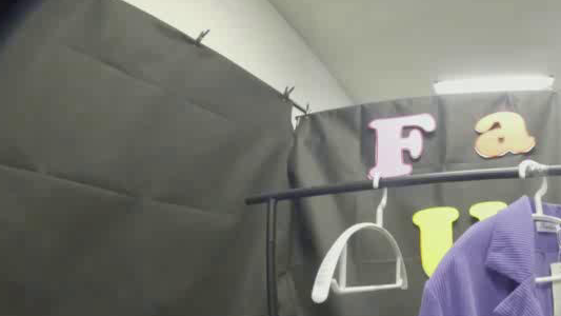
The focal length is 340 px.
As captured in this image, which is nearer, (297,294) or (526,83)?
(297,294)

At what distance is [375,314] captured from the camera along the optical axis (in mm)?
953

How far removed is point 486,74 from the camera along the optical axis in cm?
254.8

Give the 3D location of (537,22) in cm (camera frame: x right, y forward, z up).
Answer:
(166.4, 183.1, 132.5)

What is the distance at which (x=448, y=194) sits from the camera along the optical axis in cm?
104.2

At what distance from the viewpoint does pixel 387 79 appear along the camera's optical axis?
309.6 cm

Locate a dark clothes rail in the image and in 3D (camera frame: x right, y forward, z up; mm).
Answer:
[494,174], at (310, 424, -16)

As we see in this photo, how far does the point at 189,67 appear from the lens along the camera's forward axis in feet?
4.215

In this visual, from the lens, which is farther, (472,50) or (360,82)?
(360,82)

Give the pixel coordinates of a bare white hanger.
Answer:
(358,267)

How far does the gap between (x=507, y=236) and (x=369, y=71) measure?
2982mm

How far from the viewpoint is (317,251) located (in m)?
1.230

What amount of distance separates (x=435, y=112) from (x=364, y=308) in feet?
3.072

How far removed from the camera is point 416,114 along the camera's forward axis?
1353 mm

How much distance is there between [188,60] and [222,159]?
48.2cm

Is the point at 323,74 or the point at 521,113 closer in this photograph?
the point at 521,113

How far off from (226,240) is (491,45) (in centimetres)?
253.0

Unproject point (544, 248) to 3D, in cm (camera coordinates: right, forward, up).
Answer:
(36.4, 34.6, -13.2)

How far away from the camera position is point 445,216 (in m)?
1.000
